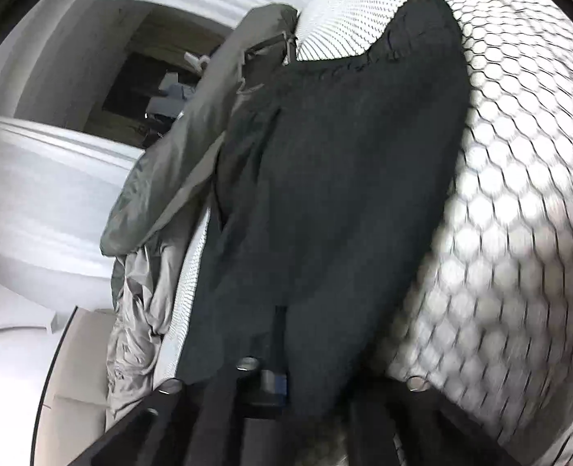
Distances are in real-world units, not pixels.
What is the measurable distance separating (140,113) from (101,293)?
9.546ft

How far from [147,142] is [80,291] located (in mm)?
2301

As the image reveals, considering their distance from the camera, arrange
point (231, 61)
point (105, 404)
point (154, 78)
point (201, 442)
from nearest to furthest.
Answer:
point (201, 442), point (231, 61), point (105, 404), point (154, 78)

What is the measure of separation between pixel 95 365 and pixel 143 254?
1350mm

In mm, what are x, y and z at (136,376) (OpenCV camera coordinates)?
(-645, 598, 813)

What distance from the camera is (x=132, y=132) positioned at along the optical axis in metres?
3.133

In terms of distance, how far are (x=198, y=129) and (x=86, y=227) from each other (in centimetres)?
182.2

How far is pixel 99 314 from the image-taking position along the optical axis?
68.11 inches

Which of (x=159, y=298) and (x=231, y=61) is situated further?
(x=159, y=298)

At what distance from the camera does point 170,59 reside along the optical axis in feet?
9.807

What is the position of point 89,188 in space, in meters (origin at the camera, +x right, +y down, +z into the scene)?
(-1.507, -0.371, 1.486)

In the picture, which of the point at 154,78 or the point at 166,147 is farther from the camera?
the point at 154,78

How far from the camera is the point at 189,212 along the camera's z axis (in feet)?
2.419

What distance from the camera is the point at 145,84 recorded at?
3.073 meters

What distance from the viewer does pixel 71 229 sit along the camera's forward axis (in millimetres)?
1528

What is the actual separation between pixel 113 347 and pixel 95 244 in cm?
112.0

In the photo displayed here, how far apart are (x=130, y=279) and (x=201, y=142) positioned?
531mm

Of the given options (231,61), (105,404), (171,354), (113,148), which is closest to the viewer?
(231,61)

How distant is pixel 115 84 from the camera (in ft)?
9.400

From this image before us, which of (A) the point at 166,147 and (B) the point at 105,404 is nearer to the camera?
(A) the point at 166,147

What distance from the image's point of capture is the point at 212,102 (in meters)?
0.454

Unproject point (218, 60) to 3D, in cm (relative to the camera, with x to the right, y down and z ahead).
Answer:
(-14.7, -37.9, 44.4)

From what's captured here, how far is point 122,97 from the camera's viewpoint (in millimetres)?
3008
